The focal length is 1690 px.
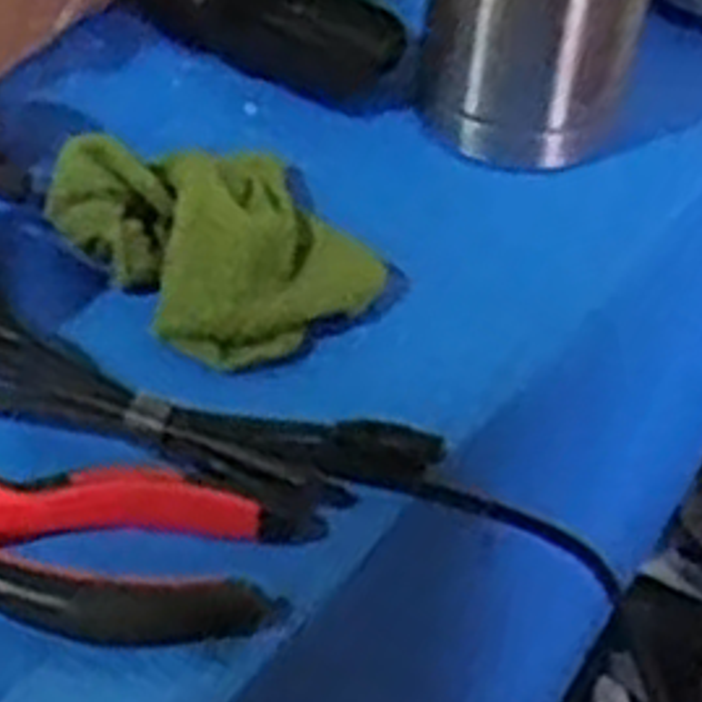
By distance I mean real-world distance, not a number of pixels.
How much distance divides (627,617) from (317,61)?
0.484m

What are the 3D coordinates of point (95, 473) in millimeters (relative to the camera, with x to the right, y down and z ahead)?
(-75, 36, 493)

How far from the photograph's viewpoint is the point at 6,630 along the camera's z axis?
0.460 m

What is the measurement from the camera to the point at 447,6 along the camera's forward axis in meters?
0.646

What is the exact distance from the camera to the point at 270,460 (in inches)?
19.98

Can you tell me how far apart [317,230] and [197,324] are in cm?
6.5

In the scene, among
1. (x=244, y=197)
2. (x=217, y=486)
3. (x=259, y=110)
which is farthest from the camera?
(x=259, y=110)

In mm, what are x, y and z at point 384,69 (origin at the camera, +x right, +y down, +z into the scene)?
(12, -108, 662)

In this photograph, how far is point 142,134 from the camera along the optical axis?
2.111ft

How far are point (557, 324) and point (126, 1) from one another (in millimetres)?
216

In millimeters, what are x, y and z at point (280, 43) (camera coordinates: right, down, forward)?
(-28, -122, 678)

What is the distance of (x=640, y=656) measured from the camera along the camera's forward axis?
1029mm

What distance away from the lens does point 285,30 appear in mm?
678

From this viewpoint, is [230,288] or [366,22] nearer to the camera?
[230,288]

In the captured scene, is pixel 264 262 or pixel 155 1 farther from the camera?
pixel 155 1

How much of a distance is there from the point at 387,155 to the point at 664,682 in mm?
502

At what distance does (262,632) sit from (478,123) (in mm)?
241

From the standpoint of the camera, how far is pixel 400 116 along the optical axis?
2.135 ft

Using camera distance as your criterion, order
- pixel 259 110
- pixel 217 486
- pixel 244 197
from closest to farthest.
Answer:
pixel 217 486 → pixel 244 197 → pixel 259 110

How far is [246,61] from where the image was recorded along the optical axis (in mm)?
678

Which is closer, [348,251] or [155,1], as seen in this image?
[348,251]

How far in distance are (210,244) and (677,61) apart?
0.224m

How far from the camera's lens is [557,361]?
0.666m
